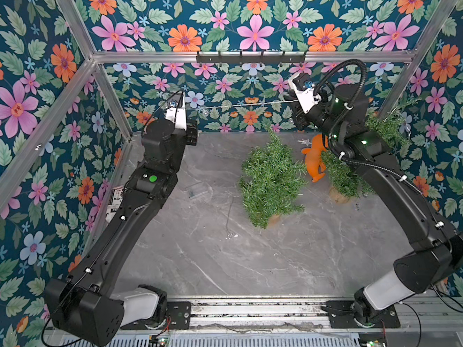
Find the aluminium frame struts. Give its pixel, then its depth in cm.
(98, 60), 94.6 cm
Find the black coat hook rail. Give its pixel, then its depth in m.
(199, 60), 0.936 m
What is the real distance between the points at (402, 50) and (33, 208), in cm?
132.5
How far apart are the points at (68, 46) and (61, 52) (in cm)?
4.4
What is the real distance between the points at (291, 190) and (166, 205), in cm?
50.7
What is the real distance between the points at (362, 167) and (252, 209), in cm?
36.5
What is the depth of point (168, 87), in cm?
106.9
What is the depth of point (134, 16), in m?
0.849
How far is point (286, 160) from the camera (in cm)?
68.0
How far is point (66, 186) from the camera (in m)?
0.849
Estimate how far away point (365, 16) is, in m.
0.853
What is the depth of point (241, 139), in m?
1.234
